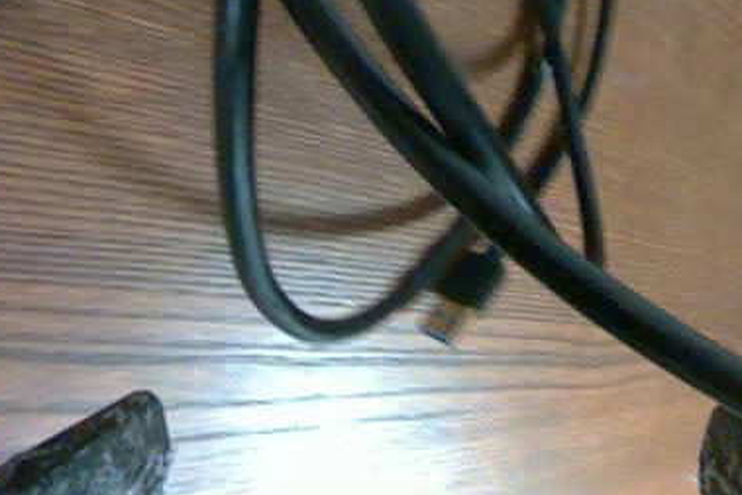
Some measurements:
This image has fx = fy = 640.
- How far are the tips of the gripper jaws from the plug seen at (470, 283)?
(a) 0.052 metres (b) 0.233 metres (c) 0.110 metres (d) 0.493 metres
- c
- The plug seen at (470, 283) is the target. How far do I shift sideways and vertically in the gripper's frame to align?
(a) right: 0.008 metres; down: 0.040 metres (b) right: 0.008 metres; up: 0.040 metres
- a
